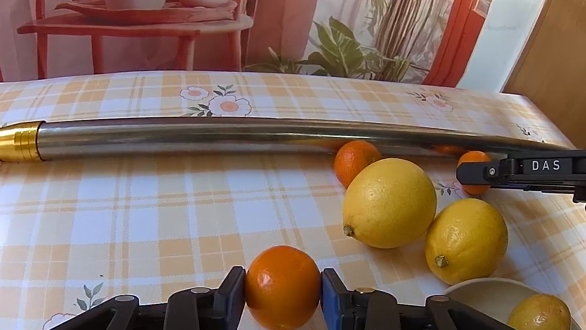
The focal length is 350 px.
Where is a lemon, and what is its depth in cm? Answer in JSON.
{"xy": [390, 203], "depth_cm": 18.9}
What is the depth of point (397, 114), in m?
0.352
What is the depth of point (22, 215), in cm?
18.1
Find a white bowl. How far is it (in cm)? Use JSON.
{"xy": [494, 296], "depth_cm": 18.1}
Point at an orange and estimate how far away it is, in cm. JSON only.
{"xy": [283, 277], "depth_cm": 13.7}
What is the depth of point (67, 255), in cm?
17.2
